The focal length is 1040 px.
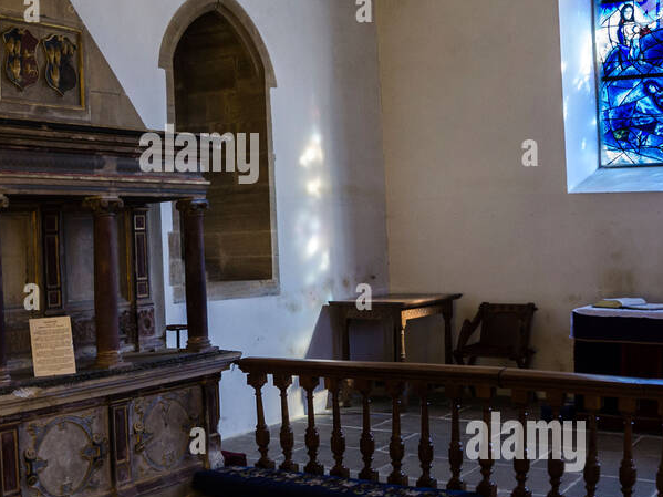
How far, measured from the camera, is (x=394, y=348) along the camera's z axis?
870cm

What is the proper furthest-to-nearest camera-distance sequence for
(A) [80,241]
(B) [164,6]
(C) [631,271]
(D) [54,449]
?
(C) [631,271]
(B) [164,6]
(A) [80,241]
(D) [54,449]

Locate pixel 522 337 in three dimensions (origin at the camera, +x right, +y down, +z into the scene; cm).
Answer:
(160, 74, 909)

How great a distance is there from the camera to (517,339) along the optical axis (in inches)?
360

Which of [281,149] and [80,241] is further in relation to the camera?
[281,149]

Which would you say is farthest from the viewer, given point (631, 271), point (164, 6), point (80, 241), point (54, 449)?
point (631, 271)

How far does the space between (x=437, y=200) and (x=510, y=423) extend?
2442mm

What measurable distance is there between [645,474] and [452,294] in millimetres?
3077

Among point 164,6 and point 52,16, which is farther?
point 164,6

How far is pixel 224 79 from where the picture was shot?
27.7 ft

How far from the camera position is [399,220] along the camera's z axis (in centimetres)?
981

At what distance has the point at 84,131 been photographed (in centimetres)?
526

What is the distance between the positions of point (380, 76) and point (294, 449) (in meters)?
3.86

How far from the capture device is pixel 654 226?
347 inches

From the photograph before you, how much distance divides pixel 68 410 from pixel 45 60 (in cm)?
201

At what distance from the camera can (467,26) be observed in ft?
30.9

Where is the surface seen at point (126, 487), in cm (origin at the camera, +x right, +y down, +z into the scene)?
(-108, 126, 544)

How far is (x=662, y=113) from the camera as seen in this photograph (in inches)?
363

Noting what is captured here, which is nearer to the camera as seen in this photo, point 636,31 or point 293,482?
point 293,482

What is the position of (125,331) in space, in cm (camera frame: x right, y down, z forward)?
(-127, 51, 633)

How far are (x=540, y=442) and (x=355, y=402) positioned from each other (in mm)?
2391

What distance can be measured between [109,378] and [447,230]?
486cm

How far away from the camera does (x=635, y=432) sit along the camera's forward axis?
808 centimetres
